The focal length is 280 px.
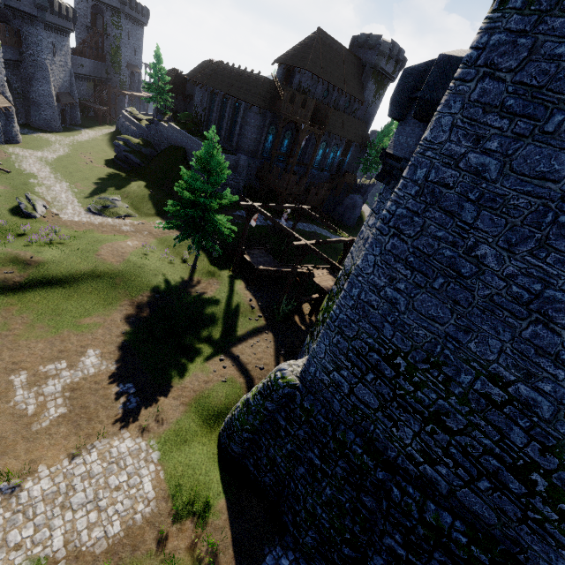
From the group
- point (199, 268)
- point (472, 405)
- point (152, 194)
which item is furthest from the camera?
point (152, 194)

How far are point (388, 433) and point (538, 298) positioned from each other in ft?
17.9

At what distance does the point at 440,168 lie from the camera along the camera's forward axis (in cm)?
655

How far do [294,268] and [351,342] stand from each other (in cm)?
1123

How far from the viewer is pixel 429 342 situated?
24.0ft

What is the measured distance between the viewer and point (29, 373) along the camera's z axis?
535 inches

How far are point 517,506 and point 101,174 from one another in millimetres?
47135

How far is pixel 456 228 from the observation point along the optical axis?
6.49 m

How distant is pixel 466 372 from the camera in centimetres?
680

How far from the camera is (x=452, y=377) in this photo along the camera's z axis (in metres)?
7.04

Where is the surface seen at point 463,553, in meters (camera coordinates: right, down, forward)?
(4.50, 6.74, 7.04)

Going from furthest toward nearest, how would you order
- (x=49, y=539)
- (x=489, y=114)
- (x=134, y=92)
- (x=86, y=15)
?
(x=134, y=92), (x=86, y=15), (x=49, y=539), (x=489, y=114)

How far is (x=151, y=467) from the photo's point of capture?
11.6m

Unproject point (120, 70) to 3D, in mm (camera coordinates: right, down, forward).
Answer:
(-36700, -48100, 64000)

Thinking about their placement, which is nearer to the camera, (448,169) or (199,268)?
(448,169)

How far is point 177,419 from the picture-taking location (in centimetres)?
1366

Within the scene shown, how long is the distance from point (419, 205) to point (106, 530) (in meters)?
14.2

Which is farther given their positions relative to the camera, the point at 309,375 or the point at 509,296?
the point at 309,375

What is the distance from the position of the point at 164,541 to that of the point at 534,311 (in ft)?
43.2

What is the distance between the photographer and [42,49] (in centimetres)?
4091

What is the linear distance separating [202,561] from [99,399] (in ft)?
27.0

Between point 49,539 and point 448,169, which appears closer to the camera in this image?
point 448,169

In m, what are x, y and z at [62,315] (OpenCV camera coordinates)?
(-13.50, 2.03, 17.31)
